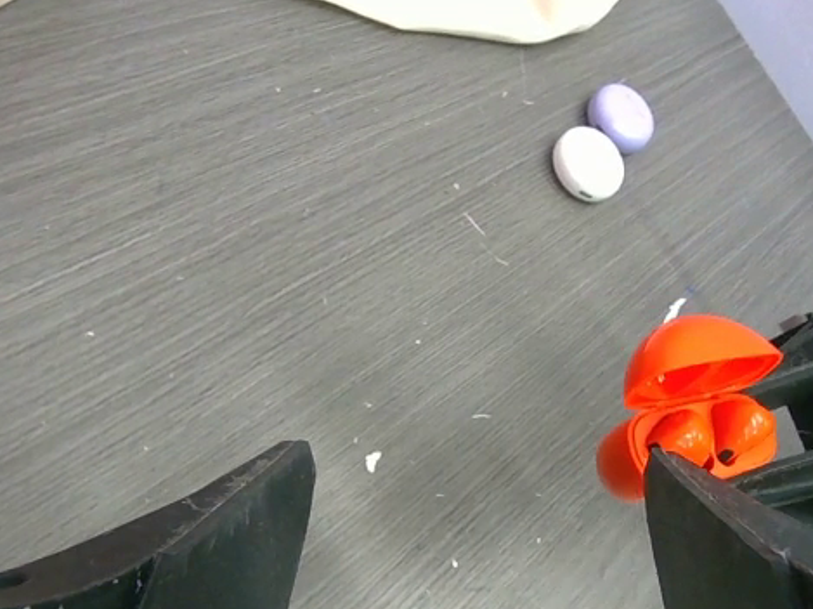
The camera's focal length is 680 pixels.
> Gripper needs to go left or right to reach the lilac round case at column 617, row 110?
Right
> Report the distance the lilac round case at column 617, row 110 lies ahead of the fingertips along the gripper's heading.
~34.3 cm
